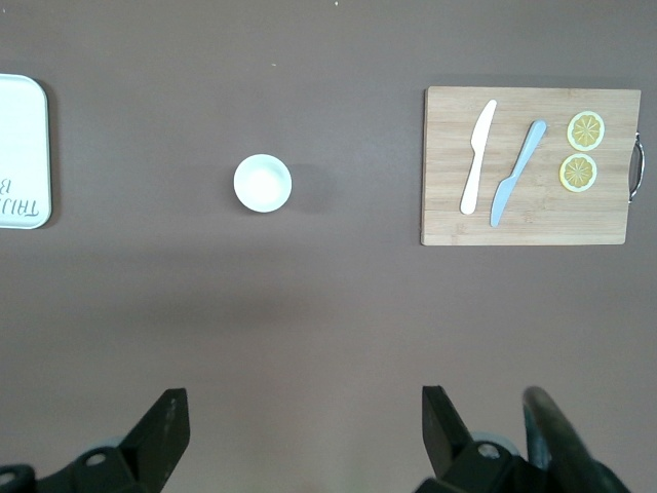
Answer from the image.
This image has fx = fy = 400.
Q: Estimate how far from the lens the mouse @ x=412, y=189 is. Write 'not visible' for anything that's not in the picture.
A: not visible
